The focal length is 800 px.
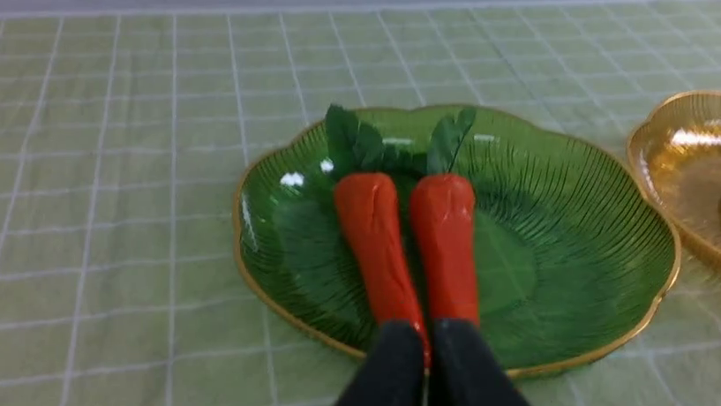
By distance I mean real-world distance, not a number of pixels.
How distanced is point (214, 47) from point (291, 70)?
75 mm

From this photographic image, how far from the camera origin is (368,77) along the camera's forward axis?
2.125 feet

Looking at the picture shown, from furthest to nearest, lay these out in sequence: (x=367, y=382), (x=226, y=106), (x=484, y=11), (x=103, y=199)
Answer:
(x=484, y=11)
(x=226, y=106)
(x=103, y=199)
(x=367, y=382)

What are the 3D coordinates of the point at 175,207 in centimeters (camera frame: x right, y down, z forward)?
(-11.2, 0.3, 49.5)

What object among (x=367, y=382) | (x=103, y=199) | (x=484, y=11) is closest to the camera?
(x=367, y=382)

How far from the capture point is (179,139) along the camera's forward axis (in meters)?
0.556

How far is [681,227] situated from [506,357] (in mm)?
130

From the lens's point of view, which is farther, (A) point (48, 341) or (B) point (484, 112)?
(B) point (484, 112)

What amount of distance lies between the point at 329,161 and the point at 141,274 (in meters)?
0.130

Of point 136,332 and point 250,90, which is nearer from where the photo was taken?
point 136,332

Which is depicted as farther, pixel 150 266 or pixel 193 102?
pixel 193 102

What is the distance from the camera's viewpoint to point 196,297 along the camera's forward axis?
1.413 feet

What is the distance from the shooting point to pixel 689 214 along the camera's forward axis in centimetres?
50.3

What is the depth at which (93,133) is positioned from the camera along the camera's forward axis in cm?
55.8

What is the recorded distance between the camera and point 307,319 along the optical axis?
406 millimetres

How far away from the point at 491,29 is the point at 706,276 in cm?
36.5

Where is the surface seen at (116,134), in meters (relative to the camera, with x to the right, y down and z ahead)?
(-0.167, -0.047, 0.559)

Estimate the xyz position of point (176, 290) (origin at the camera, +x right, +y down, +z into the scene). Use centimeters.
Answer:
(-9.8, 4.7, 43.6)

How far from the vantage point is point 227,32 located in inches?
27.56

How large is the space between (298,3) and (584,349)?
1.680ft

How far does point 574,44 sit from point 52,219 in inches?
18.61

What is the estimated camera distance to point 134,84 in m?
0.615

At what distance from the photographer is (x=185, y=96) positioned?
0.604 metres
